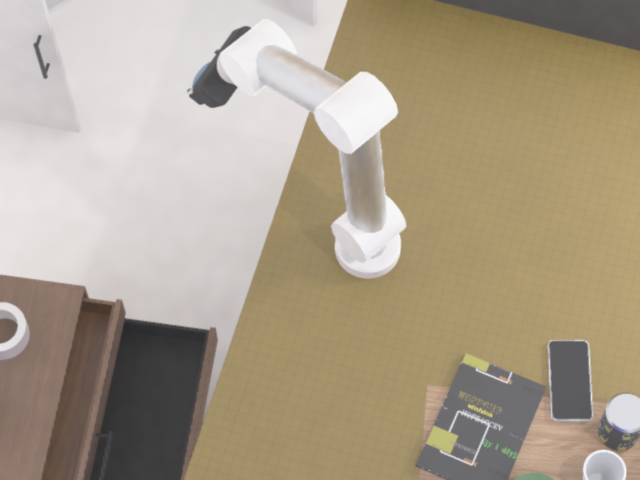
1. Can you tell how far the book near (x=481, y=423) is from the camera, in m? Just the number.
3.07
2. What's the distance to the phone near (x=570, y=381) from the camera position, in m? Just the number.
3.11
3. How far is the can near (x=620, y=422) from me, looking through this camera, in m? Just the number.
2.97
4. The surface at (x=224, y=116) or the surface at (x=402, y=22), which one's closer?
surface at (x=402, y=22)
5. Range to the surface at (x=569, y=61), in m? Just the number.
3.40
